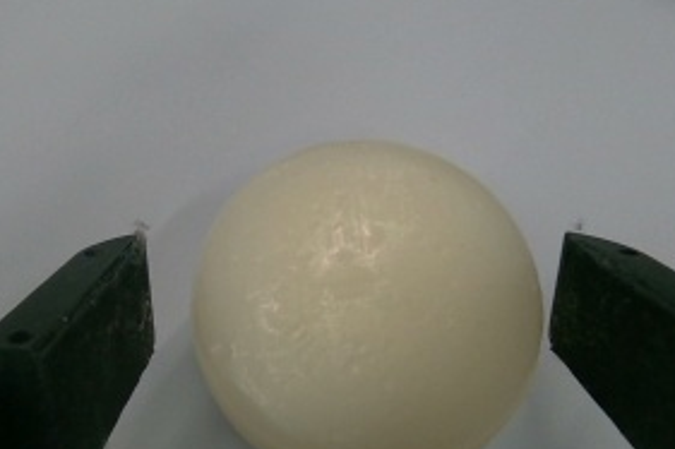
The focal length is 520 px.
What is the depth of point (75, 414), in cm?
7.1
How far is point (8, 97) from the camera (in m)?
0.151
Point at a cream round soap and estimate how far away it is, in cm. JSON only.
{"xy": [366, 306], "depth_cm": 8.9}
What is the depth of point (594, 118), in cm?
14.9
